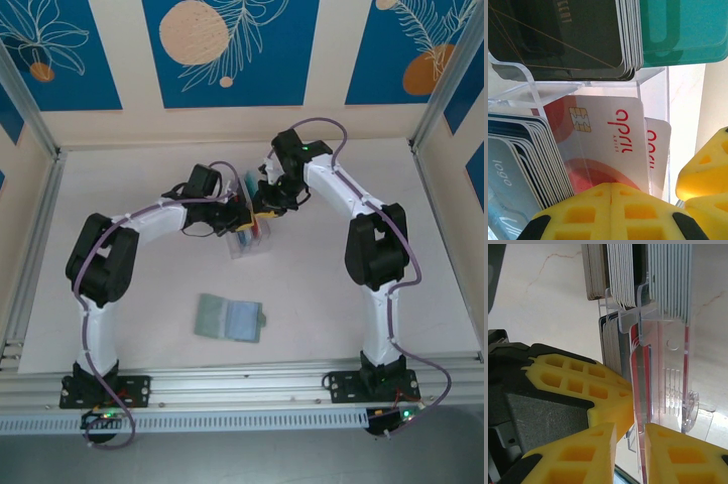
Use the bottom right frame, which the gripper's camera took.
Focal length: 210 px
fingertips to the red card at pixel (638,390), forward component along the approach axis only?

1.9 cm.

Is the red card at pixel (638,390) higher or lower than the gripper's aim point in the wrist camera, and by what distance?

1.0 cm up.

